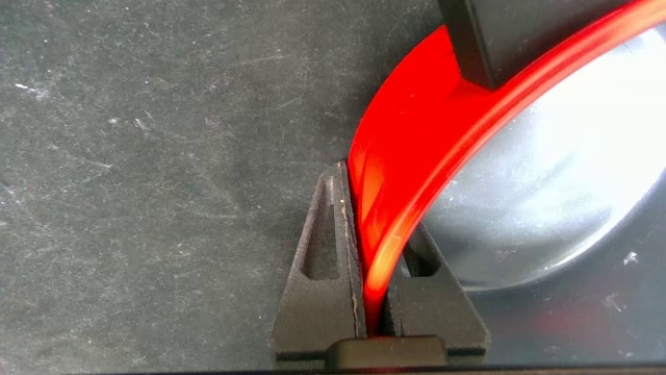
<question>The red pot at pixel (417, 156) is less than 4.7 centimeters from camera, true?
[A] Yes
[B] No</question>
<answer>[B]</answer>
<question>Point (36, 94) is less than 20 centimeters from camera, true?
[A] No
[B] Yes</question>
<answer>[B]</answer>
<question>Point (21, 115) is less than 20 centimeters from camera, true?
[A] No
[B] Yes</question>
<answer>[B]</answer>
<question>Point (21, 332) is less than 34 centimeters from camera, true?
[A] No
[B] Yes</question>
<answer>[B]</answer>
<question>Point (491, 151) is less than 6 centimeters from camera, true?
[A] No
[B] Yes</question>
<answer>[A]</answer>
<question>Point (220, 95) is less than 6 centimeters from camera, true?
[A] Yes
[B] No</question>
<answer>[B]</answer>
